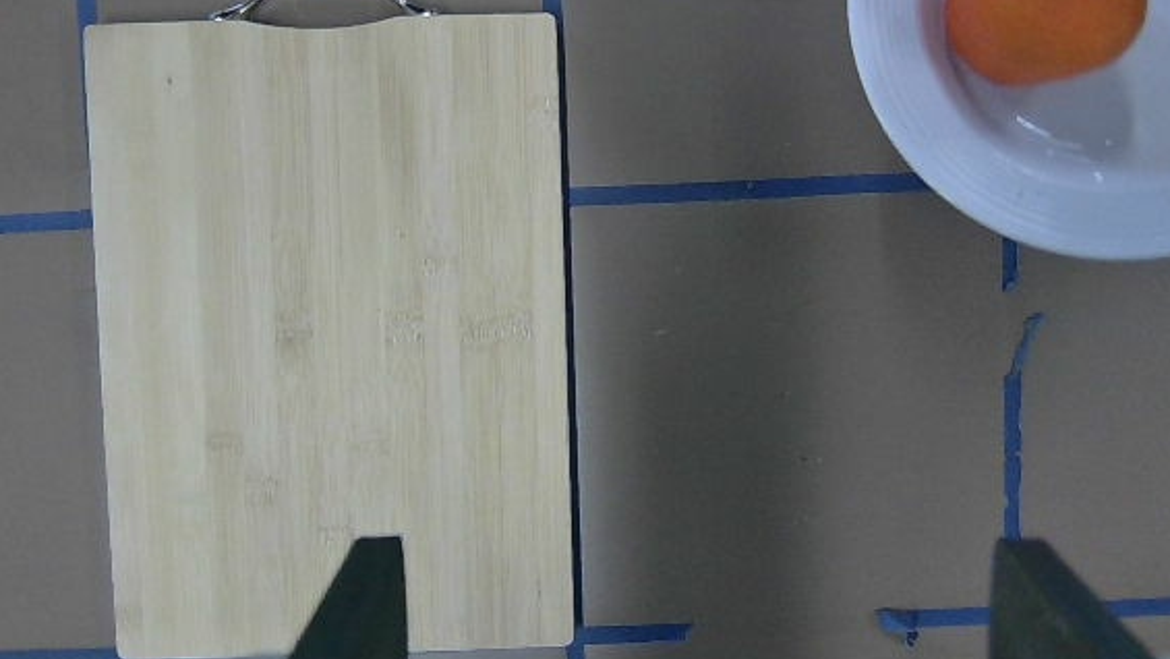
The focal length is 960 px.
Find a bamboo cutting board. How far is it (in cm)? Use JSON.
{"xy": [328, 206], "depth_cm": 49.4}
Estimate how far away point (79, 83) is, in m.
0.500
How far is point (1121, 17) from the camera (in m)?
0.399
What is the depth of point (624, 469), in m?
0.515
